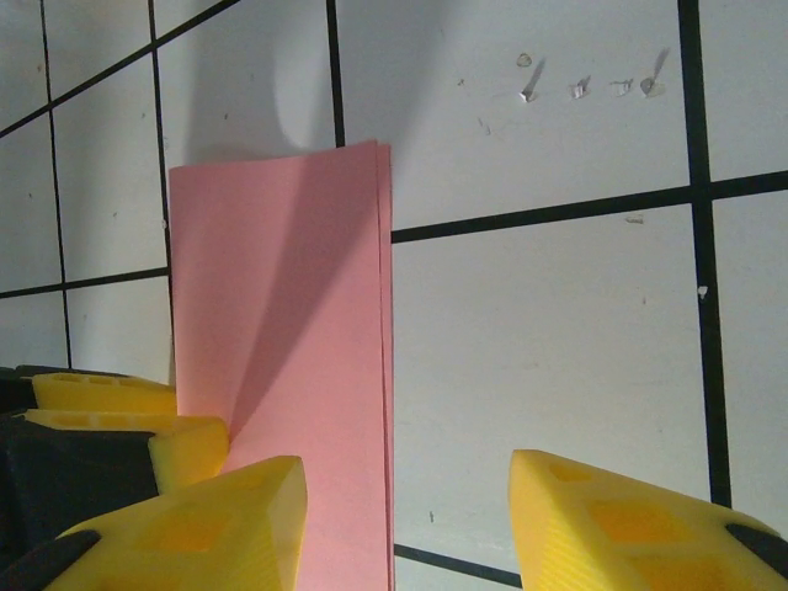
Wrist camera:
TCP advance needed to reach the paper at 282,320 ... 87 mm
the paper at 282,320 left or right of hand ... left
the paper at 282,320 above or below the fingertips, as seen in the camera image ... above
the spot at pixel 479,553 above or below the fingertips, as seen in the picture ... below
